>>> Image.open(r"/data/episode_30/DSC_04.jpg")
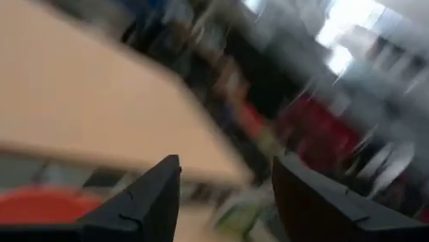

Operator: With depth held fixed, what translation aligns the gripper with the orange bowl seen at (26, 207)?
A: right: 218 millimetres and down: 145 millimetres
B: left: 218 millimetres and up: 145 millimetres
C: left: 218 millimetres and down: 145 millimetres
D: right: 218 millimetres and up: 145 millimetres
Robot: C: left: 218 millimetres and down: 145 millimetres
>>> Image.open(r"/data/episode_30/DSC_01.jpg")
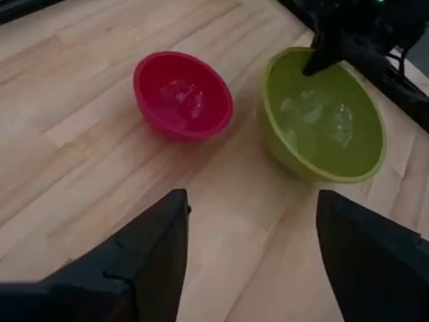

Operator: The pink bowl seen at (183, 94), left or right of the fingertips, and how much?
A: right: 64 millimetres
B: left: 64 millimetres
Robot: B: left: 64 millimetres
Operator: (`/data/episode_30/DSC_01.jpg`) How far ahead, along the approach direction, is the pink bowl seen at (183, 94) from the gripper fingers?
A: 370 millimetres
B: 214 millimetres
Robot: A: 370 millimetres
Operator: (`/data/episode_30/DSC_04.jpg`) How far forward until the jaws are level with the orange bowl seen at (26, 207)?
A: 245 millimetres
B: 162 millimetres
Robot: B: 162 millimetres
